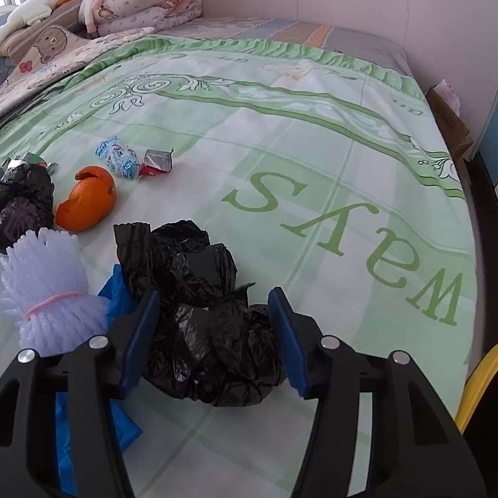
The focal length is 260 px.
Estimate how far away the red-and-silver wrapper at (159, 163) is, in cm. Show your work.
Real size ≈ 2.7 cm
Edge pixels: (141, 163), (172, 163)
Size in the image = 172 - 141 = 31 px
Depth = focal length × real size / size in the image = 260 × 2.7 / 31 = 22.6 cm
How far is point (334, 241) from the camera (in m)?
0.17
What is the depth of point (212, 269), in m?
0.13
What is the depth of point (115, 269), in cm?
13.0
